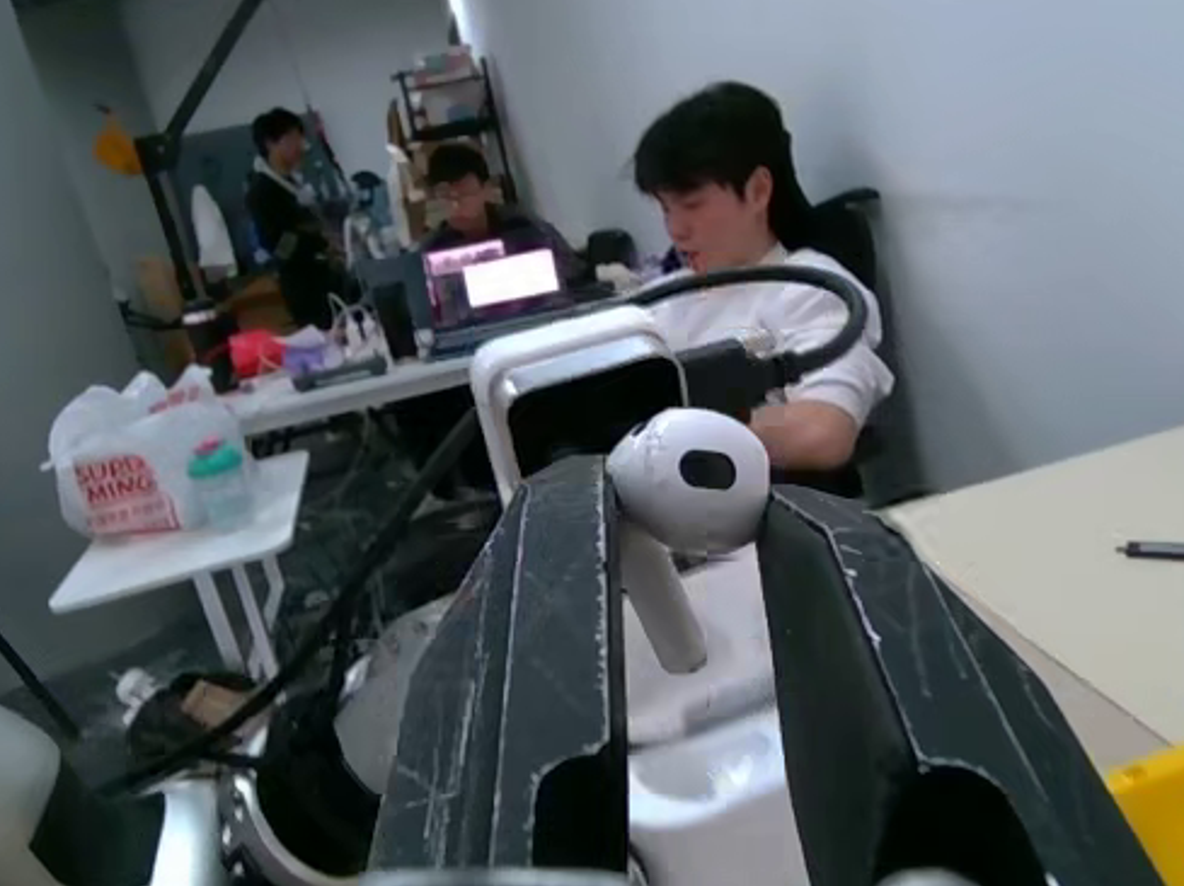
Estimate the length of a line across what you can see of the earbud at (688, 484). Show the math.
Actual size ~ 1.5 cm
Edges: (688, 410), (688, 553)
Size in the image = 553 - 410 = 143 px
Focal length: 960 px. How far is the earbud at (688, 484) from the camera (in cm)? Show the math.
Depth = focal length * actual size / size in the image = 960 * 1.5 / 143 = 10.1 cm
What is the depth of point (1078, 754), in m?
0.06
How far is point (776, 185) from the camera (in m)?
1.25
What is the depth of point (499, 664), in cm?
6.5
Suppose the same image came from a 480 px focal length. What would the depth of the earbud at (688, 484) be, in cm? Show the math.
Depth = focal length * actual size / size in the image = 480 * 1.5 / 143 = 5.0 cm
